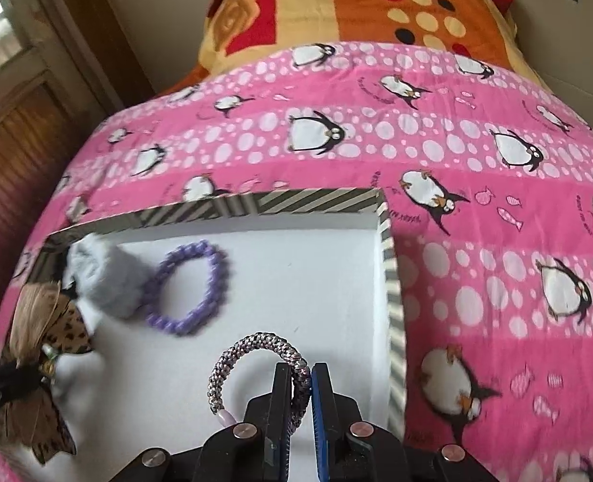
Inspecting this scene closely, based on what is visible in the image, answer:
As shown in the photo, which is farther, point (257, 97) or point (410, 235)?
point (257, 97)

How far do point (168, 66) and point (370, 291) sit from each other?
0.75 metres

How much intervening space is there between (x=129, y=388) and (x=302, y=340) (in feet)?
0.40

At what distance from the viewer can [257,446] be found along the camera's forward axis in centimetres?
6.1

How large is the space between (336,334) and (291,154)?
16.6 cm

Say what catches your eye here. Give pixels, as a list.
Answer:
- bracelet (244, 355)

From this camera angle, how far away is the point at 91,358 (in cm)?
17.4

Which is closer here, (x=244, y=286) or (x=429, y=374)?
(x=429, y=374)

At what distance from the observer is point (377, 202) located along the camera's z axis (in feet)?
0.56

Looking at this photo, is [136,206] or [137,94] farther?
[137,94]

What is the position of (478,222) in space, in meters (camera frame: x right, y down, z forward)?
(0.130, -0.019, 0.185)

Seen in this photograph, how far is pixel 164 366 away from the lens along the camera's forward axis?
0.529 ft

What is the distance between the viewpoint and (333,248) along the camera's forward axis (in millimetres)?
190

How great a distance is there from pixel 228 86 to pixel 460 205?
305 millimetres

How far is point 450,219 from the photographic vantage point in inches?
7.49

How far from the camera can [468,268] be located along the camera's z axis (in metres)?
0.17

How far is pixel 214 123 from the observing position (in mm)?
305

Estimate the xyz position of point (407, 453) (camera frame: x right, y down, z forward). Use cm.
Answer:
(2.9, 5.3, 5.7)
